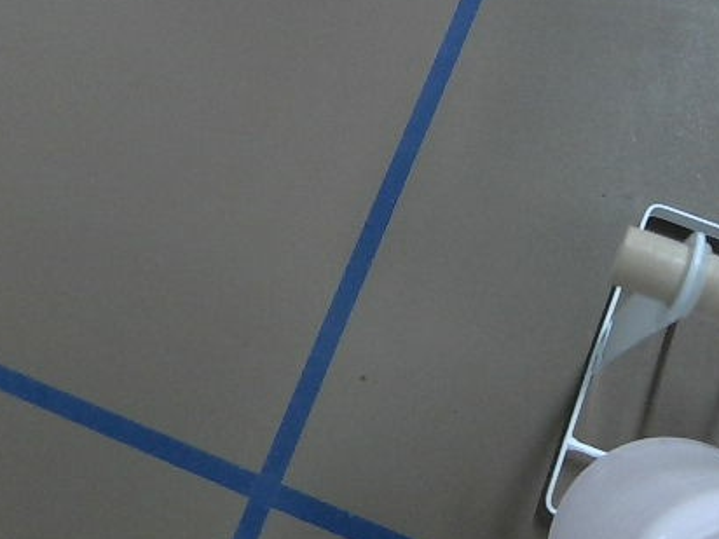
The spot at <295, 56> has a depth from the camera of 0.386 metres.
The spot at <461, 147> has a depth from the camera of 0.361 metres.
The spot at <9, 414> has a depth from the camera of 0.375 metres.
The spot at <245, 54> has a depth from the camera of 0.391 metres.
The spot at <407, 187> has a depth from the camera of 0.362 metres.
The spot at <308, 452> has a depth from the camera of 0.347 metres.
